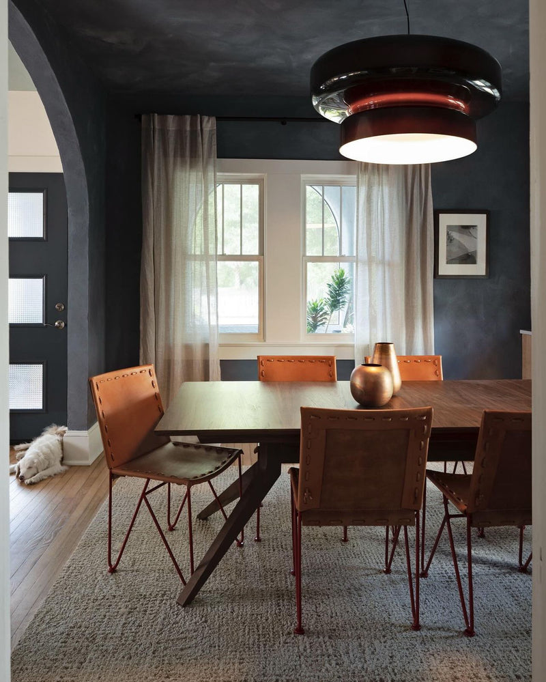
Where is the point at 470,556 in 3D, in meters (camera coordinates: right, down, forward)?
(0.71, 0.77, 2.02)

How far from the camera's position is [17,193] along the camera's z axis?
184 inches

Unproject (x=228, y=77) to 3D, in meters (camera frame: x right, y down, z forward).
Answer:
(-0.34, -2.03, 4.37)

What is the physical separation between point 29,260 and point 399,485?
384cm

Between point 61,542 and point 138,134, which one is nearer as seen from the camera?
point 61,542

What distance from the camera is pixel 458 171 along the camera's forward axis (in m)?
4.90

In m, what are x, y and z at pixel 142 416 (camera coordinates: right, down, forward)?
(-0.64, 0.37, 2.79)

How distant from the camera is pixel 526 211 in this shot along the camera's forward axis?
496cm

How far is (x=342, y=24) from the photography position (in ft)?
11.6

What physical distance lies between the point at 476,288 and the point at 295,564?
11.7 feet

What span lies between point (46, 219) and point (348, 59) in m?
3.54

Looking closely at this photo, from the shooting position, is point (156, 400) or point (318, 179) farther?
point (318, 179)

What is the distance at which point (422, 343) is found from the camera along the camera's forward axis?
15.9 ft

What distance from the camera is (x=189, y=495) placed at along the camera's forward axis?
2.25 m

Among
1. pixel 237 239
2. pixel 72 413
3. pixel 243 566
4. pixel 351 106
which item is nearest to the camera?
pixel 351 106

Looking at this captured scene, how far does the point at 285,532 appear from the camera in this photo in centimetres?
292

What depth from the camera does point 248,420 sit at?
2180mm

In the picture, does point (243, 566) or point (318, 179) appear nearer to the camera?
point (243, 566)

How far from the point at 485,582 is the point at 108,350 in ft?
11.1

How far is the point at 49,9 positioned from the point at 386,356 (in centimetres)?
278

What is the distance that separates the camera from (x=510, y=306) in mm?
4992

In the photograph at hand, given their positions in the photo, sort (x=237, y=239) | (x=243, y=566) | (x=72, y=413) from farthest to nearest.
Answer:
(x=237, y=239)
(x=72, y=413)
(x=243, y=566)

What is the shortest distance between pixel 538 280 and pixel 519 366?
15.1 feet
